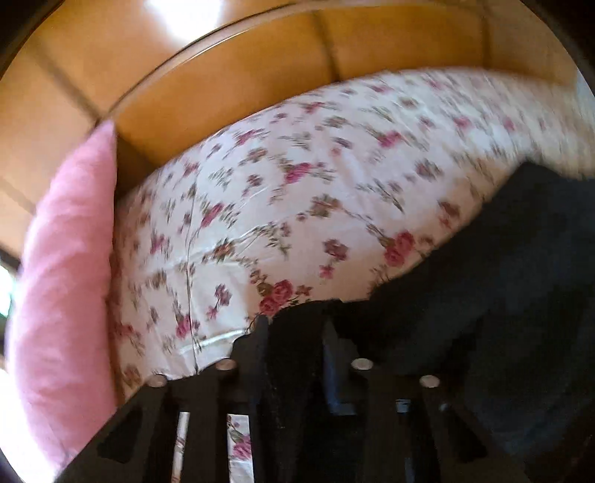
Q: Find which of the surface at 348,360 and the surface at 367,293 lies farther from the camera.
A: surface at 367,293
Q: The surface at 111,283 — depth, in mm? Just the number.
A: 246
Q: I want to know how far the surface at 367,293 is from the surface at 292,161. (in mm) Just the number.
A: 147
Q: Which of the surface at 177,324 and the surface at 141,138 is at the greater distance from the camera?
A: surface at 141,138
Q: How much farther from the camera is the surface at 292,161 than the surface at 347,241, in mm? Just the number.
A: 53
